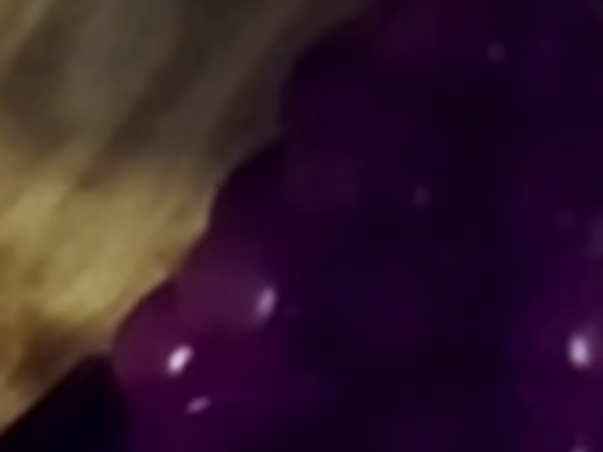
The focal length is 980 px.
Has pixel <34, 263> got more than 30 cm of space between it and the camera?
no
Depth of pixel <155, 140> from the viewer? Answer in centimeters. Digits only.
15.1
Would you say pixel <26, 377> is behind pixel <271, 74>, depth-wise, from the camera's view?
yes
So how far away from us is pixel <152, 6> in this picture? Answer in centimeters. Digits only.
14.3
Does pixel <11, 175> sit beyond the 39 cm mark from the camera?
no
